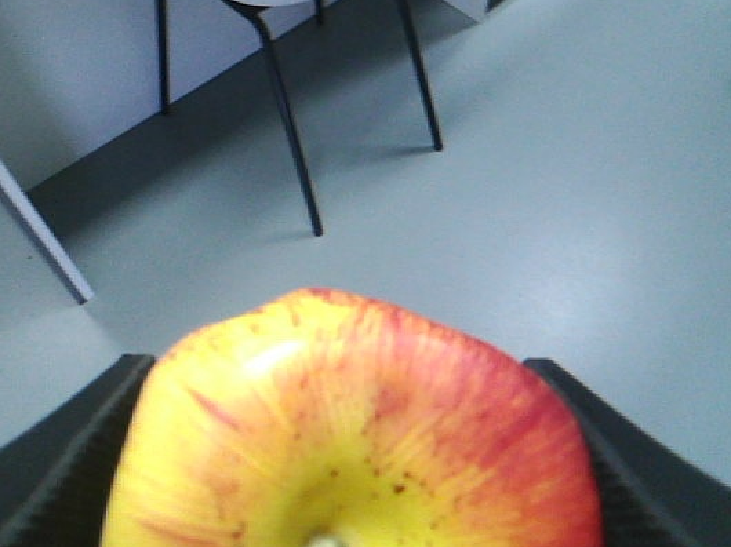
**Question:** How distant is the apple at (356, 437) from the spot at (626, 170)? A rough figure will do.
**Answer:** The straight-line distance between the spot at (626, 170) and the apple at (356, 437) is 1.5 meters.

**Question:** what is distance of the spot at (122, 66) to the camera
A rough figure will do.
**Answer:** The range from the camera to the spot at (122, 66) is 1.4 meters.

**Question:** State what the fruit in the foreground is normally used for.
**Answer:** It is normally eaten as food.

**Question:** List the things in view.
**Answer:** Apple, gripper fingers, furniture legs, floor, wall

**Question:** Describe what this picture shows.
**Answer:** A red and yellow apple is held close to the camera between two dark gripper fingers, above a grey floor with thin dark furniture legs in the background.

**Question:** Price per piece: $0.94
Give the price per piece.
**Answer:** $0.94

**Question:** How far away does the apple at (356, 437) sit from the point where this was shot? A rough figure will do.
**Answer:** The camera sees the apple at (356, 437) at a depth of 0.1 meters.

